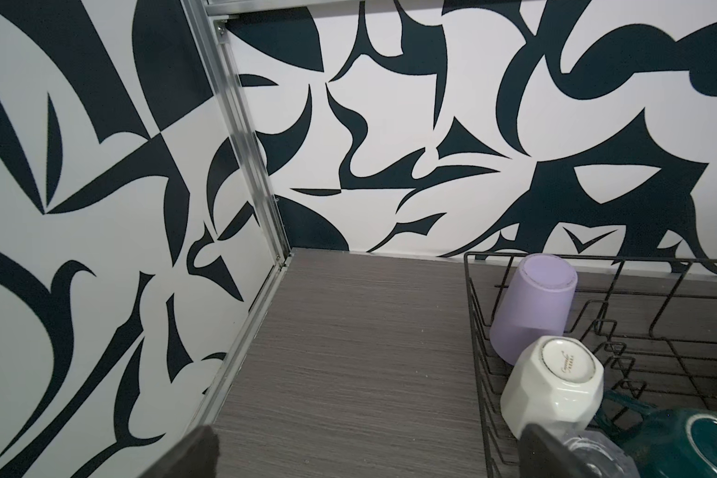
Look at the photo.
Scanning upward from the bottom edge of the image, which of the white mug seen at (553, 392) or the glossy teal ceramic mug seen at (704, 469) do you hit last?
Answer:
the white mug
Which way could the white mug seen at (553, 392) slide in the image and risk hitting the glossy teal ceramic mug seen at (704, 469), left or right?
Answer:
right
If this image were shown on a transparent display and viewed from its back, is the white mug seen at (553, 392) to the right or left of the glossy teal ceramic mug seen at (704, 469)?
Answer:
right
